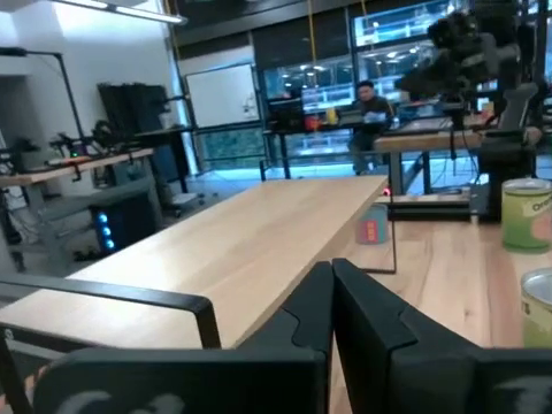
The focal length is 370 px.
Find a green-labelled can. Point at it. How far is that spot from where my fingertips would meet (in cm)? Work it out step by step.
Where the fingertips would meet: pixel (329, 276), depth: about 11.0 cm
Green-labelled can: pixel (527, 208), depth: about 53.6 cm
Forward = object depth - fingertip depth = 53.6 - 11.0 = 42.6 cm
Right of the fingertips: about 32.7 cm
Down from the fingertips: about -2.3 cm
Straight-line distance = sqrt(forward^2 + right^2 + down^2) = sqrt(42.6^2 + 32.7^2 + (-2.3)^2) = 53.8 cm
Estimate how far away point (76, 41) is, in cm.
404.8
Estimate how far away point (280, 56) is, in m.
4.477
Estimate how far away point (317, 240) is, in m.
0.307
